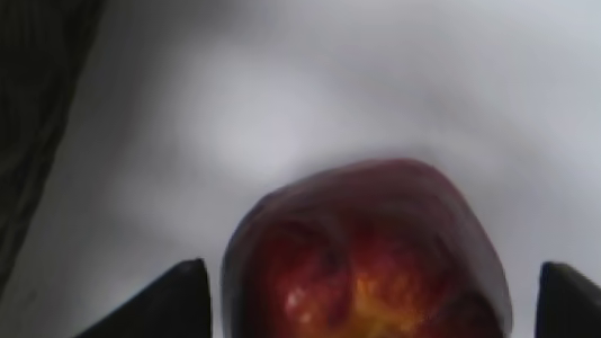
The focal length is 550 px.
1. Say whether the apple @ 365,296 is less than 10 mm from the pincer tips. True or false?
False
